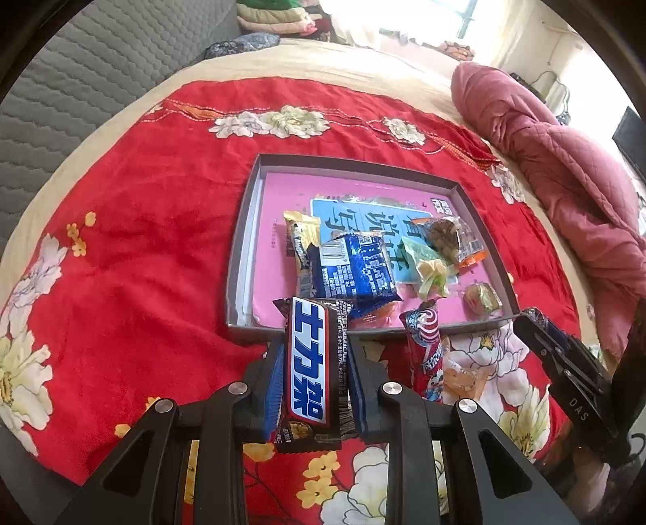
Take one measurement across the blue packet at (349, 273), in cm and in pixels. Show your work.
Physical size ≈ 6.2 cm
Edges: (338, 237), (363, 316)
Size in pixels = sqrt((363 - 338)^2 + (316 - 237)^2) = 83 px
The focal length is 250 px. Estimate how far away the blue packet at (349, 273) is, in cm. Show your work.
Depth = focal length * physical size / size in pixels = 250 * 6.2 / 83 = 18.7 cm
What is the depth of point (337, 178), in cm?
31.5
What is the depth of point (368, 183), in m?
0.320
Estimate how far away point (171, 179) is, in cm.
25.9
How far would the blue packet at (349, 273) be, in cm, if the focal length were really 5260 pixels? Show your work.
Depth = focal length * physical size / size in pixels = 5260 * 6.2 / 83 = 392.9 cm
